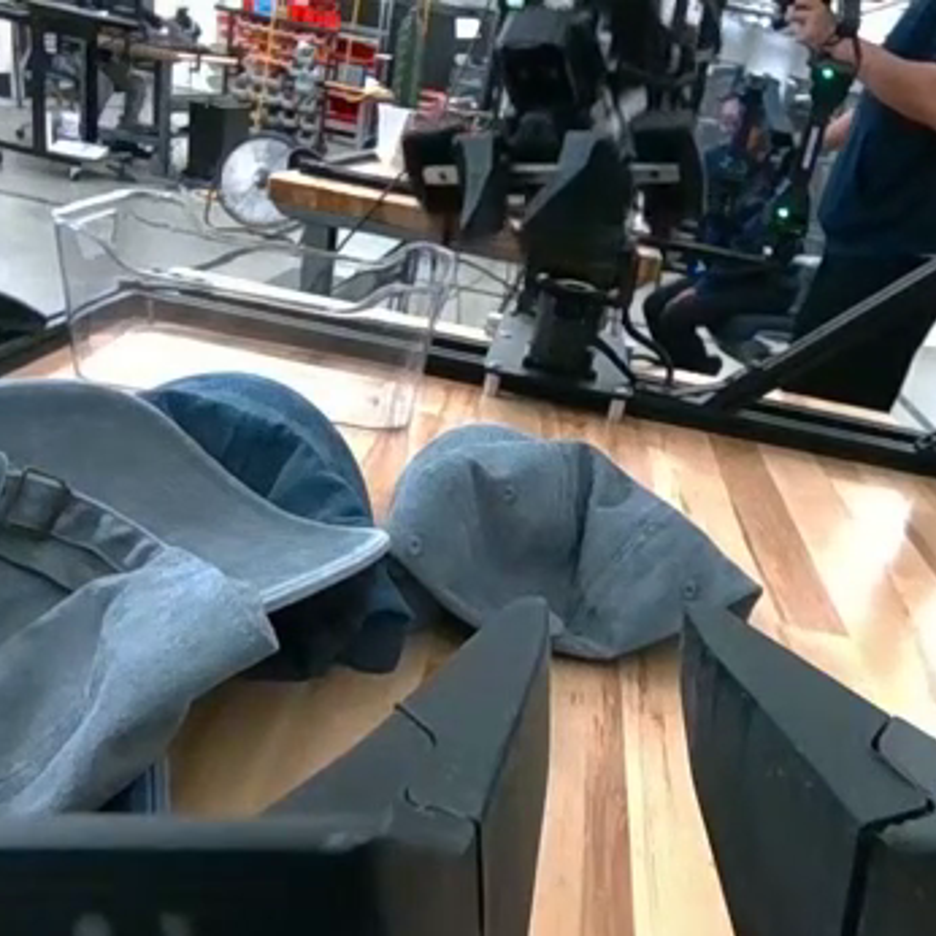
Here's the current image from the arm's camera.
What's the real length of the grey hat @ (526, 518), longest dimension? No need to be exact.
roughly 18 centimeters
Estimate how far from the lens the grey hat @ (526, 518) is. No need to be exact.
roughly 42 centimeters
